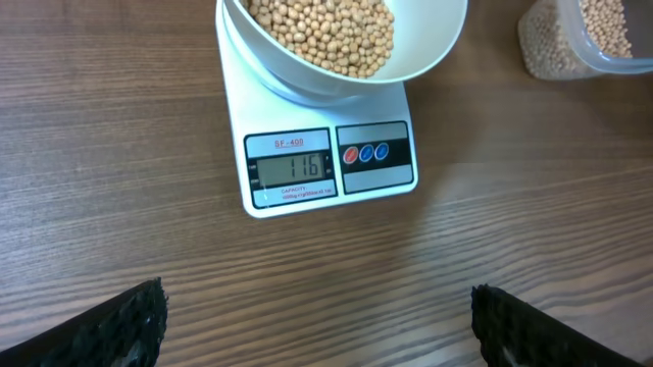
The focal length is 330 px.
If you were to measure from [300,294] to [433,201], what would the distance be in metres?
0.15

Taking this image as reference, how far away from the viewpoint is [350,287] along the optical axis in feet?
0.90

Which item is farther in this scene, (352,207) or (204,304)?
(352,207)

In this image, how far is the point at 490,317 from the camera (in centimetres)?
9.0

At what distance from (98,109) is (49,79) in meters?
0.04

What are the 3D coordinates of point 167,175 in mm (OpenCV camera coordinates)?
(-117, -6, 241)

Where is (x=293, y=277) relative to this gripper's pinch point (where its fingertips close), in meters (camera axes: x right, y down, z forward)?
(-0.026, 0.040, 0.165)

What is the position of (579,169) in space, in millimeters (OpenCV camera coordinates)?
(293, -17, 383)

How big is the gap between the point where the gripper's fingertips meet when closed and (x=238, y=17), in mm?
158

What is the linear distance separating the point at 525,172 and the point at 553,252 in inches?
3.55

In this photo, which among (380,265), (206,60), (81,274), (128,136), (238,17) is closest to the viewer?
(238,17)

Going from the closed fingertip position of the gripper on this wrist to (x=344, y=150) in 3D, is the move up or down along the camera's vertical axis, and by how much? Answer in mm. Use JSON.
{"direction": "up", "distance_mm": 61}

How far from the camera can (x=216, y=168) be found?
0.25 metres

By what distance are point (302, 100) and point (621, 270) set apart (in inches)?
16.55

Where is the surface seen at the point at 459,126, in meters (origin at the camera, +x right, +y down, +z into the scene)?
(0.133, -0.058, 0.334)

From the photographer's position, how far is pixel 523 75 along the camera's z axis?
37.5 centimetres

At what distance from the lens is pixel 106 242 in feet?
0.73

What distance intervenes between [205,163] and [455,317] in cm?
25.7

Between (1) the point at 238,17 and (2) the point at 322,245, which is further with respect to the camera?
(2) the point at 322,245

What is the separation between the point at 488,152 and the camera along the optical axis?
0.34 metres

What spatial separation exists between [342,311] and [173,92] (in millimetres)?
217

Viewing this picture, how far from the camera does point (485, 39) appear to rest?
36.4cm

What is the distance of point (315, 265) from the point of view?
0.877ft

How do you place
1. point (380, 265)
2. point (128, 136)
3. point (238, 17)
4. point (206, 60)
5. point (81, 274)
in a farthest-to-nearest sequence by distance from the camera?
point (380, 265), point (206, 60), point (128, 136), point (81, 274), point (238, 17)

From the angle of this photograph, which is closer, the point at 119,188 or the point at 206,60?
the point at 119,188

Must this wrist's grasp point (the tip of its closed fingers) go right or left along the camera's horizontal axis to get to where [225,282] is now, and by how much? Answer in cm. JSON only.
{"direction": "left", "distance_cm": 7.4}

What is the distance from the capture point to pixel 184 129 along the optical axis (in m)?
0.25
